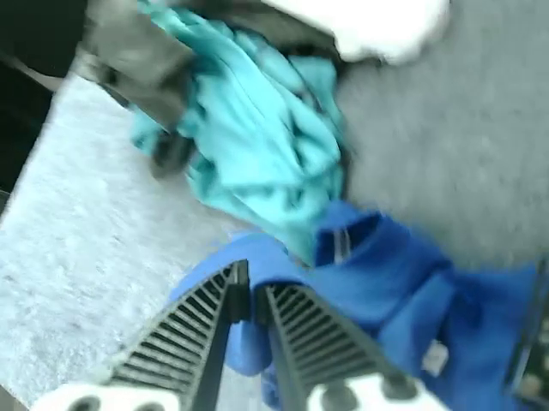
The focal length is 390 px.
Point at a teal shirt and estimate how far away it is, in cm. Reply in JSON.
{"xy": [262, 117], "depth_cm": 27.2}
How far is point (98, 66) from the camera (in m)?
0.281
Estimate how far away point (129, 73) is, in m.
0.262
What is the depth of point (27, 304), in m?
0.367
